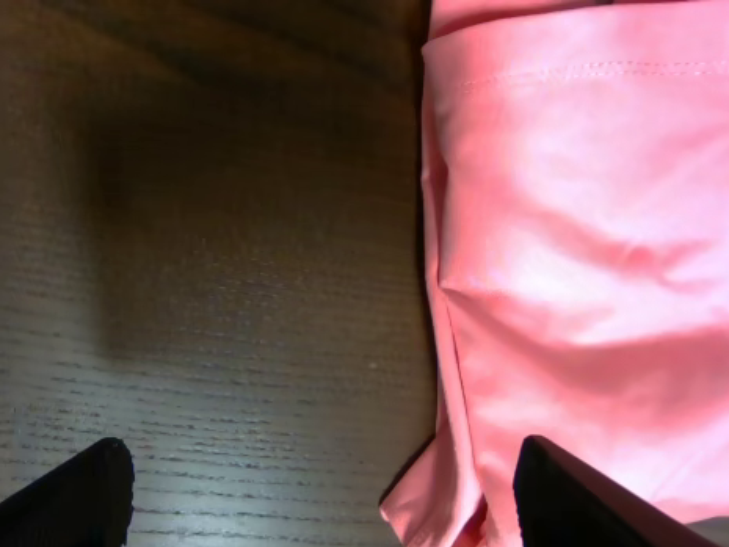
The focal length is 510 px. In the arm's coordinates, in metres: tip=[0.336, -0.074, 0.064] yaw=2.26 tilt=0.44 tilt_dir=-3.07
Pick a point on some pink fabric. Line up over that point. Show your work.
Pink fabric: at (618, 115)
Going straight down, the gripper lands at: (252, 362)
Gap right in the image: about 0.105 m
Gap up in the image: about 0.078 m
Image right, in the arm's axes = (cos(yaw), sin(yaw)) = (cos(2.26), sin(2.26)) = (-0.636, 0.772)
Image up, in the arm's axes = (-sin(yaw), cos(yaw)) = (-0.772, -0.636)
Move = gap right * image right + gap up * image up = 0.105 * (-0.636, 0.772) + 0.078 * (-0.772, -0.636) = (-0.127, 0.031) m
Goal = tip + move = (0.336, -0.074) + (-0.127, 0.031) = (0.209, -0.043) m
Length of the move = sqrt((-0.127)^2 + 0.031^2) = 0.131 m
Lined up before moving (within 0.02 m)? 0.131 >= 0.02, so no
